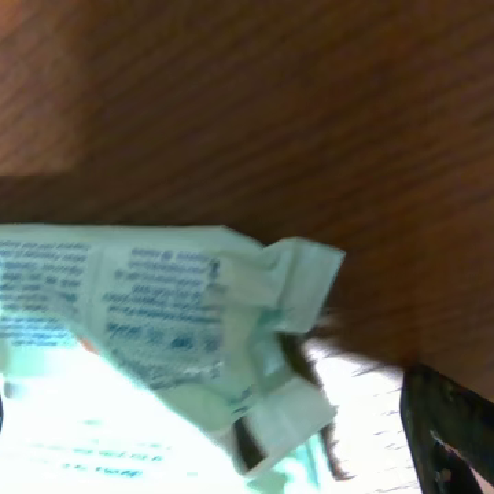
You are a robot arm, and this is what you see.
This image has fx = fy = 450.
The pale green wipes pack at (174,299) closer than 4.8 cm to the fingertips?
Yes
